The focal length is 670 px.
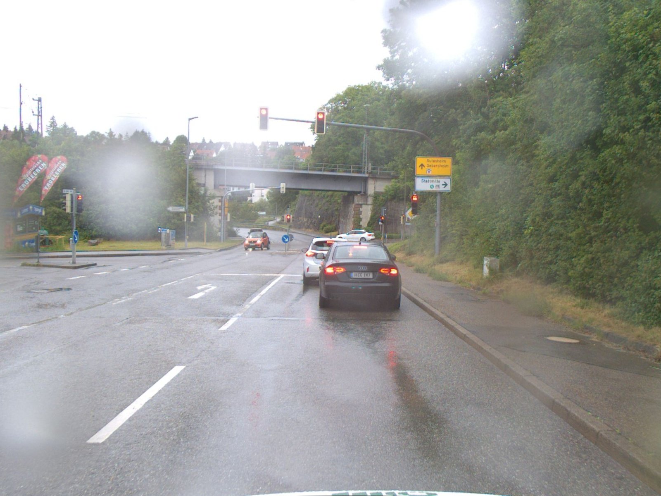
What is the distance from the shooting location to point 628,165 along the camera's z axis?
1133 cm

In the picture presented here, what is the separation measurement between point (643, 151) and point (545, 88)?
10096 mm

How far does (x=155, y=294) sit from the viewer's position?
1588cm

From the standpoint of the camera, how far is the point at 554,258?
1600cm

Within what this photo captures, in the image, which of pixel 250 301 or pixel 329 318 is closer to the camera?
pixel 329 318

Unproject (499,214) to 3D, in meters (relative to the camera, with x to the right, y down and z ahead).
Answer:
(5.36, -1.02, 21.00)

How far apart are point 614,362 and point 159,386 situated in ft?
17.1

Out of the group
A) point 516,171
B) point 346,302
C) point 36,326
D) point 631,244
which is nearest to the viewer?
point 36,326

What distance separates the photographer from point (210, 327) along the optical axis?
415 inches

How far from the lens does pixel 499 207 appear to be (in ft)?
69.7

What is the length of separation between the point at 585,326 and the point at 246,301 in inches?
280

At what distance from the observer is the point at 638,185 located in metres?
11.5

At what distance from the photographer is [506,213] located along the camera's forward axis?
19111mm

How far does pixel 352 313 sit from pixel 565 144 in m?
5.83

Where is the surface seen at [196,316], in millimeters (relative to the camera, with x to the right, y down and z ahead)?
(-2405, 1175, 12047)

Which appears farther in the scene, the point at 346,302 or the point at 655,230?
the point at 346,302

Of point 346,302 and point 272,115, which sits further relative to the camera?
point 272,115

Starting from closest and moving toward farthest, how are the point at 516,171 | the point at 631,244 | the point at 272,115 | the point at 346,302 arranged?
1. the point at 631,244
2. the point at 346,302
3. the point at 516,171
4. the point at 272,115

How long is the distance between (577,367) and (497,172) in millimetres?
15170

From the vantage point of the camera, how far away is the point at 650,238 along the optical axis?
11188mm

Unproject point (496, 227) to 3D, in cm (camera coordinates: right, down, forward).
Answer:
(497, -58, 1985)

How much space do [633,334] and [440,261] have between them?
18979 millimetres

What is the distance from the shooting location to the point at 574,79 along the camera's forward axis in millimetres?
13796
